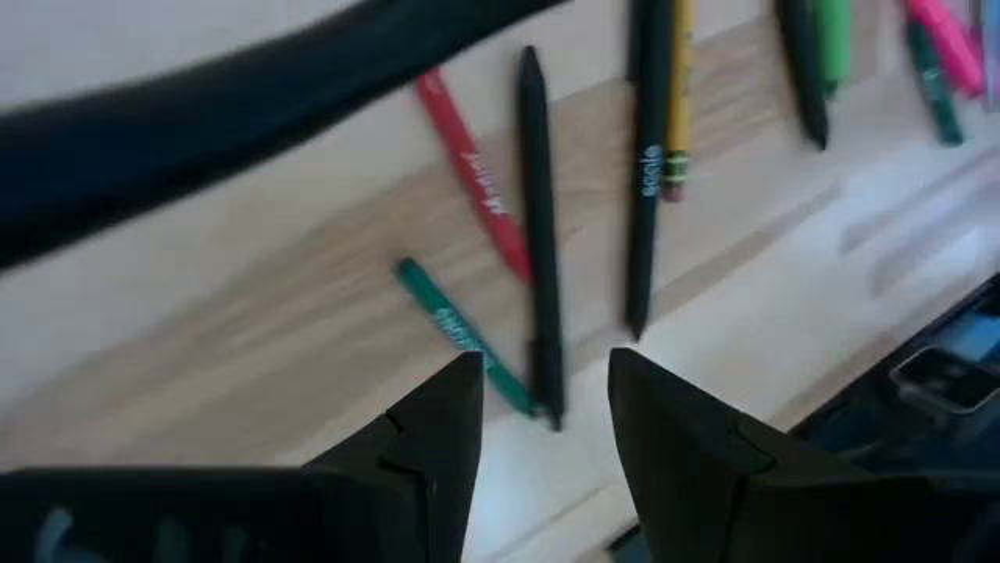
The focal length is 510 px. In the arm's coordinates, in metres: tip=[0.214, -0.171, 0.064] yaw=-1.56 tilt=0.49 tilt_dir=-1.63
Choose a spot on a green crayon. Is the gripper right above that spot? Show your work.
Green crayon: at (435, 304)
Where the gripper would land: (433, 274)
Error right in the image ≈ -0.001 m
Error up in the image ≈ -0.010 m
Image right, in the arm's axes = (cos(yaw), sin(yaw)) = (cos(-1.56), sin(-1.56)) = (0.011, -1.000)
Image up, in the arm's axes = (-sin(yaw), cos(yaw)) = (1.000, 0.011)
Move = error right × image right + error up × image up = -0.001 × (0.011, -1.000) + (-0.010) × (1.000, 0.011) = (-0.010, 0.001) m
Target = tip + move = (0.214, -0.171) + (-0.010, 0.001) = (0.204, -0.170) m
Distance to move = √((-0.010)² + 0.001²) = 0.010 m
Lined up (within 0.02 m)? 0.010 < 0.02, so yes
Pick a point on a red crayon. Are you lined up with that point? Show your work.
Red crayon: at (474, 172)
Where the gripper would land: (433, 274)
Error right in the image ≈ 0.015 m
Error up in the image ≈ 0.032 m
Image right, in the arm's axes = (cos(yaw), sin(yaw)) = (cos(-1.56), sin(-1.56)) = (0.011, -1.000)
Image up, in the arm's axes = (-sin(yaw), cos(yaw)) = (1.000, 0.011)
Move = error right × image right + error up × image up = 0.015 × (0.011, -1.000) + 0.032 × (1.000, 0.011) = (0.032, -0.015) m
Target = tip + move = (0.214, -0.171) + (0.032, -0.015) = (0.246, -0.186) m
Distance to move = √(0.032² + (-0.015)²) = 0.035 m
Lined up (within 0.02 m)? 0.035 ≥ 0.02, so no
